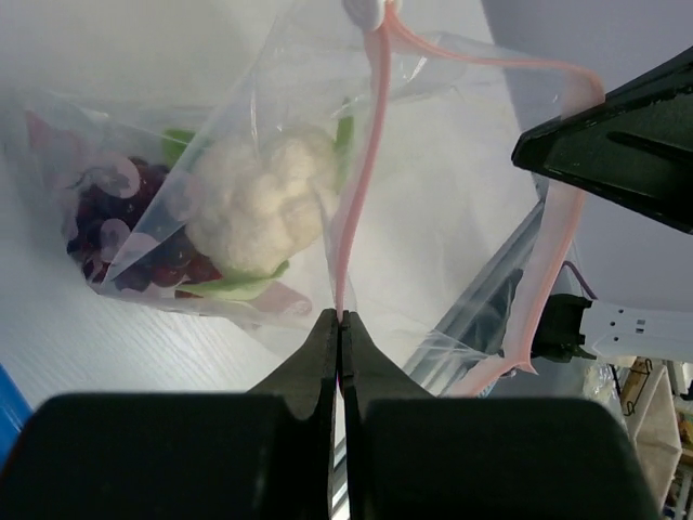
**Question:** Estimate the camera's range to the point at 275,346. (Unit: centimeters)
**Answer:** I'd say 41.1cm.

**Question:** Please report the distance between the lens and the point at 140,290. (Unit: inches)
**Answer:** 11.4in or so.

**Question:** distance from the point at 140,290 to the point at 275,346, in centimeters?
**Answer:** Just about 15.5cm.

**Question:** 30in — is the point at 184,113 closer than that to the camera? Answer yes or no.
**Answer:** Yes

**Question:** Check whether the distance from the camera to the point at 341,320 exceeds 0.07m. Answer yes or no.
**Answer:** Yes

